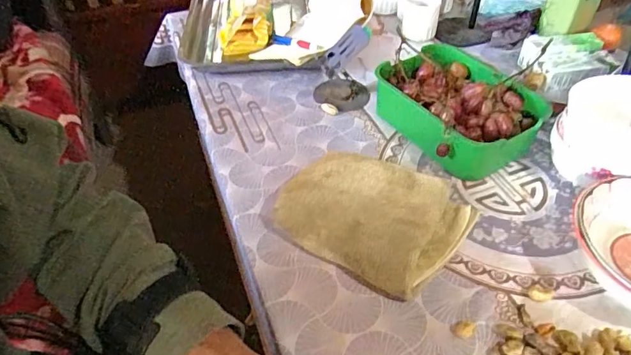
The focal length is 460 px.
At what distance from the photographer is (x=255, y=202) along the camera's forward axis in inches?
23.25

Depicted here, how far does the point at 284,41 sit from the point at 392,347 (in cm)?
56.4

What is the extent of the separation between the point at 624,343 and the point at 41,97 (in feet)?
3.62

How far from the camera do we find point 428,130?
2.051 feet

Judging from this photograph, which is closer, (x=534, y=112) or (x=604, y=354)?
(x=604, y=354)

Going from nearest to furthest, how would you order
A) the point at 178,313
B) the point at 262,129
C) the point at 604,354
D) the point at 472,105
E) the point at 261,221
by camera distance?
the point at 178,313 < the point at 604,354 < the point at 261,221 < the point at 472,105 < the point at 262,129

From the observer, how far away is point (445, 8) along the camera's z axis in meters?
0.94

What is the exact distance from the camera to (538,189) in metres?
0.60

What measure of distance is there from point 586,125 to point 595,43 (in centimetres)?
28.3

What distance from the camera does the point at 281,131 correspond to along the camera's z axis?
2.235ft

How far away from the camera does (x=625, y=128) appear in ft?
1.82

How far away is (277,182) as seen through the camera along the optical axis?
23.96 inches

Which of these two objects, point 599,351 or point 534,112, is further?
point 534,112

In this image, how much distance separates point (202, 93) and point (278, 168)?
0.23m

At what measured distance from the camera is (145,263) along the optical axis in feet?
1.10

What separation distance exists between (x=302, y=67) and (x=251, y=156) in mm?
221

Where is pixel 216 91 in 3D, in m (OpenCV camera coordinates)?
(-0.163, -0.142, 0.765)

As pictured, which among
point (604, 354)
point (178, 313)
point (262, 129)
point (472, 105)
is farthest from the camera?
point (262, 129)

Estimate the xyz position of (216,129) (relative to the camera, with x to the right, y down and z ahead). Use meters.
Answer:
(-0.148, -0.072, 0.691)

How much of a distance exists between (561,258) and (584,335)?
0.09m

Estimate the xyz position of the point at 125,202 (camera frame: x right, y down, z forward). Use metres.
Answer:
(-0.149, 0.019, 0.364)

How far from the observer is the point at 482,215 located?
57.1 centimetres

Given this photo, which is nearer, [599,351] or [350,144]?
[599,351]
